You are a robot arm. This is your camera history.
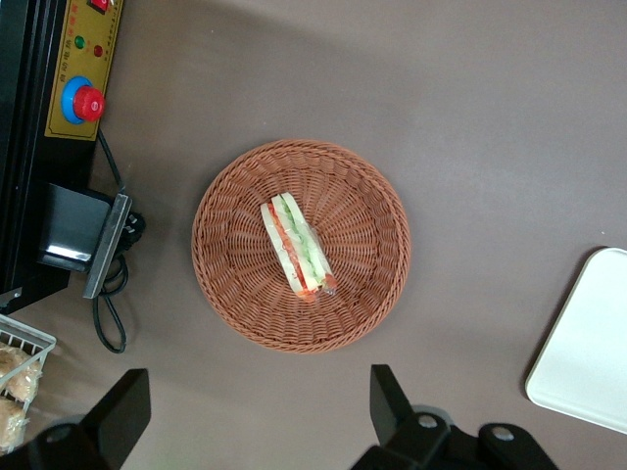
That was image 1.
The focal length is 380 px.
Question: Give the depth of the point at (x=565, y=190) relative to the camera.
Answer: It's 532 mm away.

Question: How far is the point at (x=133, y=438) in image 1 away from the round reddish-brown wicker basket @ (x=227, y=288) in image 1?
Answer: About 425 mm, straight-line.

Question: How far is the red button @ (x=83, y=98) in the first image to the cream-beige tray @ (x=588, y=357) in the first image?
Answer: ~787 mm

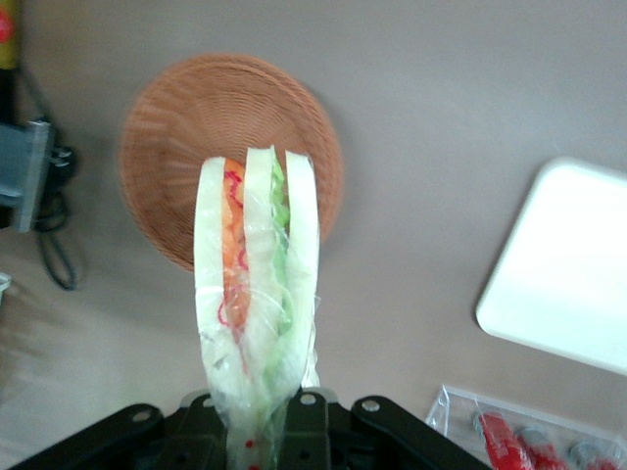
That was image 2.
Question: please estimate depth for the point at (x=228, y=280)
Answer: 138 mm, roughly.

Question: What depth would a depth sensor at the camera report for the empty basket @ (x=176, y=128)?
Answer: The depth is 516 mm.

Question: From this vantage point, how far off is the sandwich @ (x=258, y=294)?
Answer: It's roughly 135 mm from the lens.

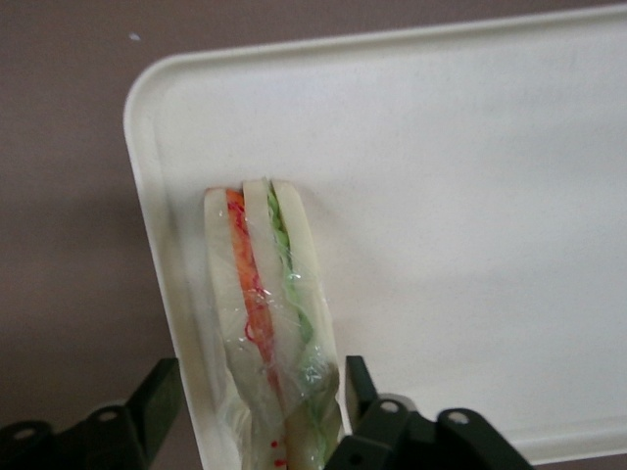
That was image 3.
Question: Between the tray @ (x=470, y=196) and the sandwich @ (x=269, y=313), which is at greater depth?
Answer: My answer is the tray.

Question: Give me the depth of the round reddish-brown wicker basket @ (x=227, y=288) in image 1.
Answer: Estimated at 550 mm.

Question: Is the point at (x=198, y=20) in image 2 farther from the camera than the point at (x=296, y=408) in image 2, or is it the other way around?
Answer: The point at (x=198, y=20) in image 2.

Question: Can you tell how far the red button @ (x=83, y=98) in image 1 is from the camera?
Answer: Somewhere near 450 mm.

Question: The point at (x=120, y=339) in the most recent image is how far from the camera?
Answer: It's roughly 230 mm from the lens.

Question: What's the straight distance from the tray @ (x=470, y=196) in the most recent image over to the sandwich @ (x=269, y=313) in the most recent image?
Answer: About 134 mm.

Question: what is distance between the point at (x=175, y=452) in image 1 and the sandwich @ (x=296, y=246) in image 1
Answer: I get 453 mm.

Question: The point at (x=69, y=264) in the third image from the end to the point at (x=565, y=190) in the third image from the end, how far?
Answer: Around 695 mm.

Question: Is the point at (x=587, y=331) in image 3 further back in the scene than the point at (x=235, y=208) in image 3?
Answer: yes

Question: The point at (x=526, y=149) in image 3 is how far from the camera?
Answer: 214 mm.

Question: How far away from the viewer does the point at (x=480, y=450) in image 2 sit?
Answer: Estimated at 654 mm.

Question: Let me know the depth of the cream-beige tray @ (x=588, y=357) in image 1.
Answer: Looks like 578 mm.

